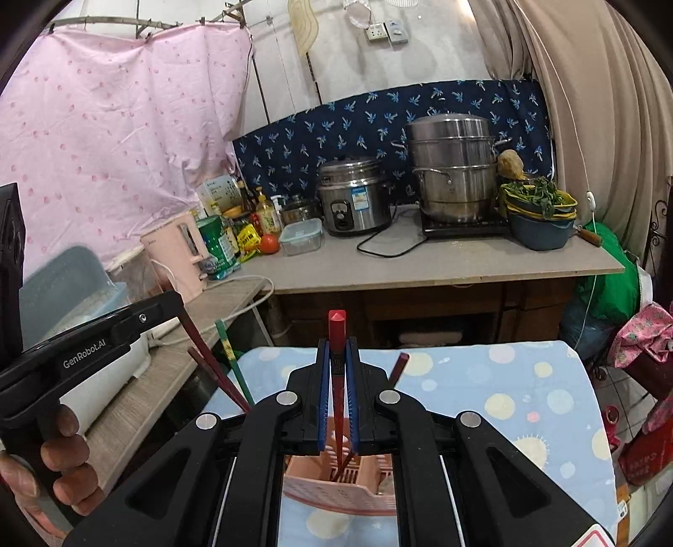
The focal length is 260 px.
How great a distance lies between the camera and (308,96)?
0.998m

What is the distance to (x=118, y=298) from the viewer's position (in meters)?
0.372

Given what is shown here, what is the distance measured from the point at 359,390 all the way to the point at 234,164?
53.46 inches

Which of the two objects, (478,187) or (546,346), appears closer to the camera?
(546,346)

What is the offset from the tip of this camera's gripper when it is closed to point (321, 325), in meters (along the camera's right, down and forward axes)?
(-0.060, 0.112, 0.767)

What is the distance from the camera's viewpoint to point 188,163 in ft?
2.889

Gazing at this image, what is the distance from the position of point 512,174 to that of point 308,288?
29.56 inches

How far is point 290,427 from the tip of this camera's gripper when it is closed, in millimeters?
64

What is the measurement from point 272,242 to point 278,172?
0.445 m

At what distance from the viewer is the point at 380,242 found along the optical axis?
816 mm

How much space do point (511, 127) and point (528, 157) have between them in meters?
0.144

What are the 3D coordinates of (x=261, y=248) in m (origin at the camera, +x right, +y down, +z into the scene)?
(-0.289, -0.130, 0.949)

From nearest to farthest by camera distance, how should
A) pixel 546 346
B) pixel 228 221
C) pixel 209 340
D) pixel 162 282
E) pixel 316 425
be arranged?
pixel 316 425 → pixel 546 346 → pixel 209 340 → pixel 162 282 → pixel 228 221

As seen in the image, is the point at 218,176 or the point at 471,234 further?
the point at 218,176

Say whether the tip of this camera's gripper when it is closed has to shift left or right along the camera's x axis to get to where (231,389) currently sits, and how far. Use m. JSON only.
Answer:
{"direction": "left", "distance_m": 0.105}

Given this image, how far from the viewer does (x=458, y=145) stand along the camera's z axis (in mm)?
583

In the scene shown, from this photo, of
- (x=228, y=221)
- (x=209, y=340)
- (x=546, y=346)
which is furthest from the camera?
(x=228, y=221)

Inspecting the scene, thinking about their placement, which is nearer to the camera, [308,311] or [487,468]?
[487,468]

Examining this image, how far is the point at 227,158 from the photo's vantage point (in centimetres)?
109.1

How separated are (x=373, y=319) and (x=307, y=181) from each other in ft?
2.392

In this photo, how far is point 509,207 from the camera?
0.594 metres

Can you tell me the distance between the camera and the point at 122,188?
1.885ft

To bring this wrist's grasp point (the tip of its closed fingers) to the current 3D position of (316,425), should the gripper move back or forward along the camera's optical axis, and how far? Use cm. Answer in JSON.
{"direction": "back", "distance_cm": 6.1}

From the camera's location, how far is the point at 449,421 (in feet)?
0.218

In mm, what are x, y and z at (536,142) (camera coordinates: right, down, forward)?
(764, -544, 676)

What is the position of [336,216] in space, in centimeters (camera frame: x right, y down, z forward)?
(-0.5, -22.5, 87.2)

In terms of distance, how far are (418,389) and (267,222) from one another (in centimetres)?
90.6
